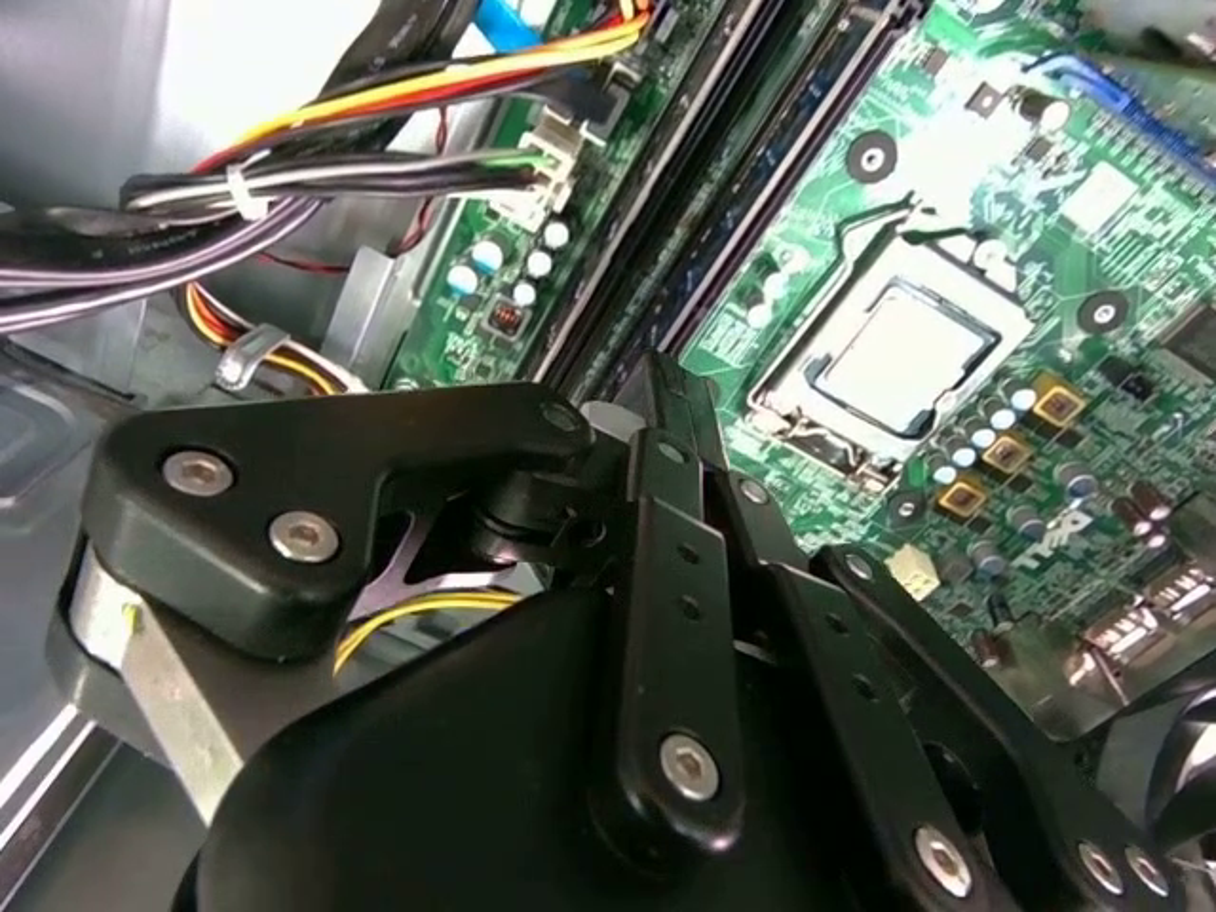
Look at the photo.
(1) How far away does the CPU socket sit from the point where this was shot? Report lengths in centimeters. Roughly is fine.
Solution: 19 cm
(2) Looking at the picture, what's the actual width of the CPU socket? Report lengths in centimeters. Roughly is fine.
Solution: 5 cm
